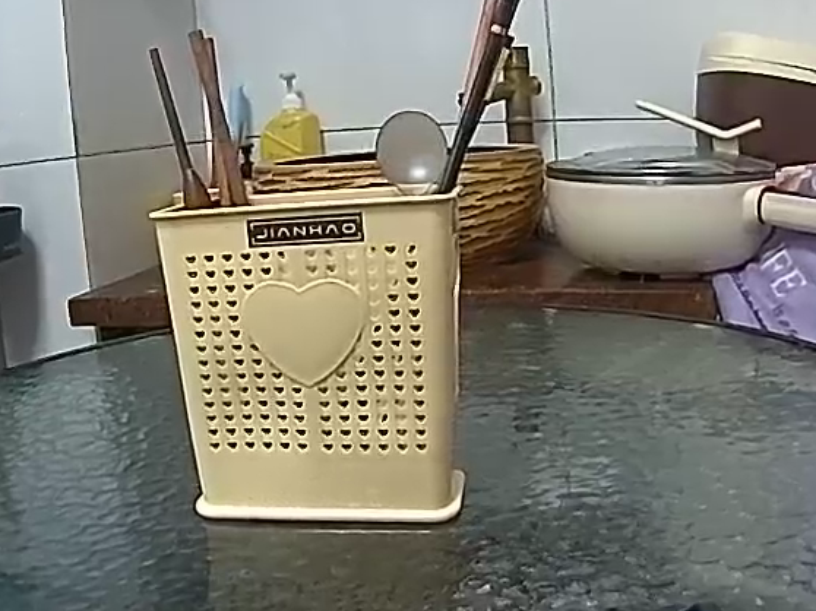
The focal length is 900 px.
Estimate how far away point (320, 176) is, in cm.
103.9
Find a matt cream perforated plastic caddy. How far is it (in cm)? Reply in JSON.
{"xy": [315, 309], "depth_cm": 41.0}
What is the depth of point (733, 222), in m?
0.887
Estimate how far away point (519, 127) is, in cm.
129.0
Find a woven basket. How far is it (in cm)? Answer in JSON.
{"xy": [502, 189], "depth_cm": 105.1}
